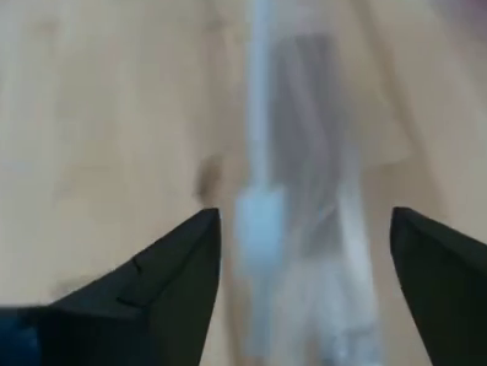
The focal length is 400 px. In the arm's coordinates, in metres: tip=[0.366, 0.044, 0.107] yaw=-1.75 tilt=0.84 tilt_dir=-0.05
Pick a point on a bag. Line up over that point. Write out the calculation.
Bag: at (291, 189)
Where the gripper would land: (321, 297)
Offset right in the picture ~ -0.015 m
Offset up in the picture ~ 0.060 m
Picture right, in the arm's axes = (cos(yaw), sin(yaw)) = (cos(-1.75), sin(-1.75)) = (-0.178, -0.984)
Picture up, in the arm's axes = (-sin(yaw), cos(yaw)) = (0.984, -0.178)
Move = offset right * picture right + offset up * picture up = -0.015 * (-0.178, -0.984) + 0.060 * (0.984, -0.178) = (0.062, 0.004) m
Target = tip + move = (0.366, 0.044) + (0.062, 0.004) = (0.428, 0.048) m
Length of the move = sqrt(0.062**2 + 0.004**2) = 0.062 m
Lined up already (within 0.02 m)? 0.062 >= 0.02, so no
